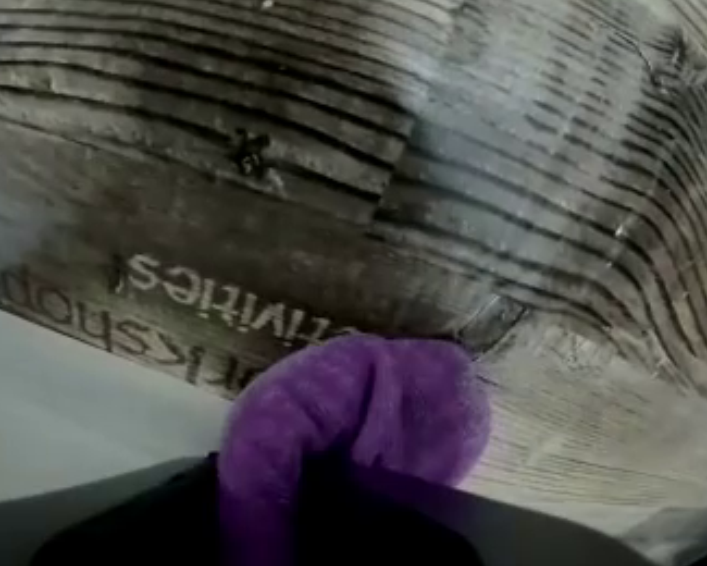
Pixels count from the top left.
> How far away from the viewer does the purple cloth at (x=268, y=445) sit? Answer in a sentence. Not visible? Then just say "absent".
The distance between the lens and the purple cloth at (x=268, y=445) is 8.8cm.
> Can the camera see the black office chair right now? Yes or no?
no
